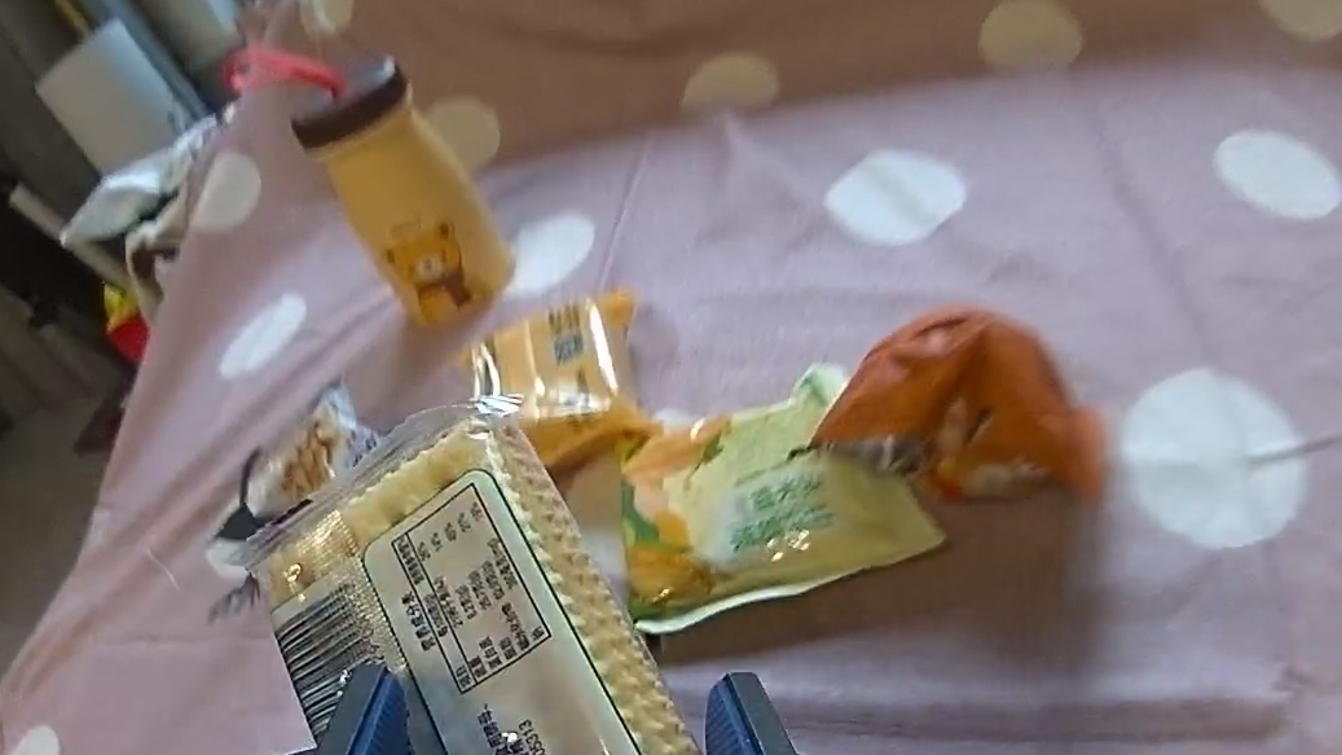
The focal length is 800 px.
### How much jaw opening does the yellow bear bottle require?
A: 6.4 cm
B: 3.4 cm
A

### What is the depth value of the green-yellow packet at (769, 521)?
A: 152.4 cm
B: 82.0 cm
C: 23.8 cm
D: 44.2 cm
C

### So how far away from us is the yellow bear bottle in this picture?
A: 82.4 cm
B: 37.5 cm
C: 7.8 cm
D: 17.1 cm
B

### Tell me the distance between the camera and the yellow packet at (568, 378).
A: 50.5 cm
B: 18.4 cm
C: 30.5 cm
C

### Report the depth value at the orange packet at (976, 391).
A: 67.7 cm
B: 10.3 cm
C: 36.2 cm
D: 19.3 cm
D

